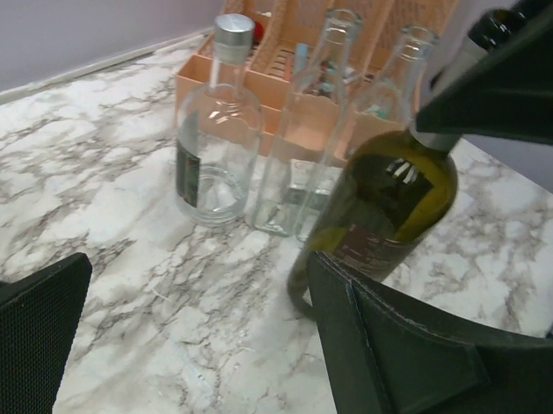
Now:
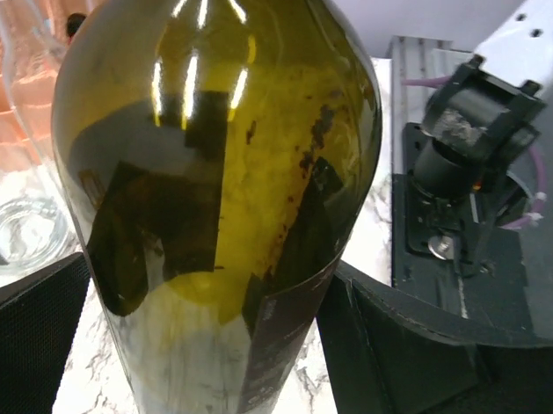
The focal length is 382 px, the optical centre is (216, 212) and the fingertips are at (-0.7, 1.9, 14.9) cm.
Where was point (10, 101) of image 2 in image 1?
[284, 104]
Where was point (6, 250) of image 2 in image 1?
[199, 198]
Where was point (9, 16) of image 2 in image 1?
[324, 52]
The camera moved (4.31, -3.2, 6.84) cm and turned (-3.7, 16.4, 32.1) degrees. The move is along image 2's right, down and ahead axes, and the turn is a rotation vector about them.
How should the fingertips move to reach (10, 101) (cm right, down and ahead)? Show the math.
Match in image 1: (284, 104)
Lens distortion: small
Corrected for the turn = (284, 104) rotated by (3.7, -16.4, -32.1) degrees = (102, 86)
Parallax in x = 102 - 10 = 92 px
Pixels from centre = 102 - 216 = -114 px
Depth = (focal length × move right - pixels from centre × move ahead) / parallax = (382 × 4.31 - (-114) × 6.84) / 92 = (1646.42 - (-779.76)) / 92 = 2426.18 / 92 = 26.4 cm
Right of the camera ≈ -14.4 cm
Down from the camera ≈ -7.8 cm
Offset = (right, down, depth) - fingertips = (-14.4, -7.8, 26.4) - (-0.7, 1.9, 14.9) = (-13.7, -9.7, 11.5) cm
Between the fingers? no
